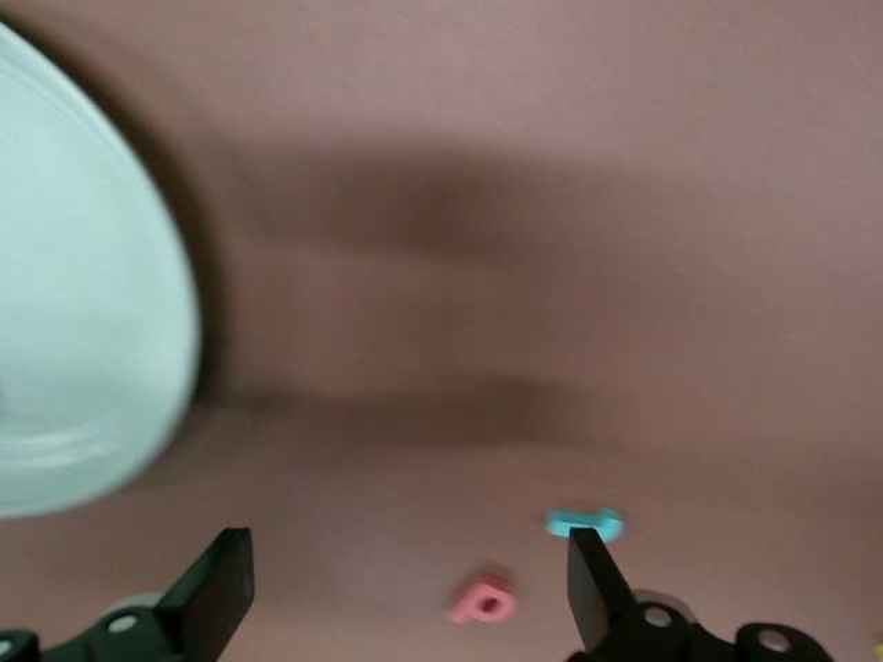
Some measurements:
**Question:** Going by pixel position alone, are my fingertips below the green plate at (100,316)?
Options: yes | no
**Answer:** yes

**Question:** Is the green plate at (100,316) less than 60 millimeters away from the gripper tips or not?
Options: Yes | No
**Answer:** No

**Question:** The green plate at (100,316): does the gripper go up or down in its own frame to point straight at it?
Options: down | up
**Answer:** up

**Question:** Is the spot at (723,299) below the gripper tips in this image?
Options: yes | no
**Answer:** no

